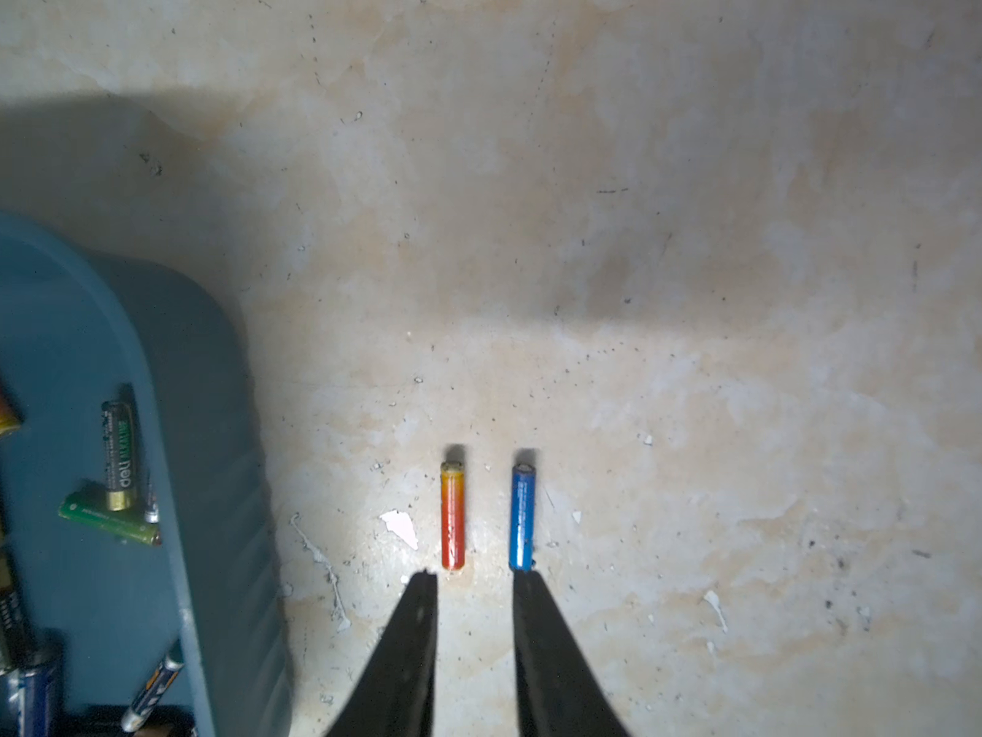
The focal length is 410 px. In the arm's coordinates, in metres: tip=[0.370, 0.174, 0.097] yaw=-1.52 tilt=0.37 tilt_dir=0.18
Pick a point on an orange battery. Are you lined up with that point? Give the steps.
Orange battery: at (450, 469)
Going straight down, the gripper lands at: (466, 473)
Gap right in the image ≈ -0.007 m
Gap up in the image ≈ 0.001 m
Image right, in the arm's axes = (cos(yaw), sin(yaw)) = (cos(-1.52), sin(-1.52)) = (0.051, -0.999)
Image up, in the arm's axes = (-sin(yaw), cos(yaw)) = (0.999, 0.051)
Move = gap right × image right + gap up × image up = -0.007 × (0.051, -0.999) + 0.001 × (0.999, 0.051) = (0.001, 0.007) m
New position = tip + move = (0.370, 0.174) + (0.001, 0.007) = (0.371, 0.181) m
Length of the move = √(0.001² + 0.007²) = 0.007 m
Lined up (within 0.02 m)? 0.007 < 0.02, so yes
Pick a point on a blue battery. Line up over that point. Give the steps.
Blue battery: at (524, 471)
Going straight down, the gripper lands at: (466, 473)
Gap right in the image ≈ 0.023 m
Gap up in the image ≈ 0.001 m
Image right, in the arm's axes = (cos(yaw), sin(yaw)) = (cos(-1.52), sin(-1.52)) = (0.051, -0.999)
Image up, in the arm's axes = (-sin(yaw), cos(yaw)) = (0.999, 0.051)
Move = gap right × image right + gap up × image up = 0.023 × (0.051, -0.999) + 0.001 × (0.999, 0.051) = (0.002, -0.023) m
New position = tip + move = (0.370, 0.174) + (0.002, -0.023) = (0.372, 0.151) m
Length of the move = √(0.002² + (-0.023)²) = 0.023 m
Lined up before the move (within 0.02 m)? 0.023 ≥ 0.02, so no
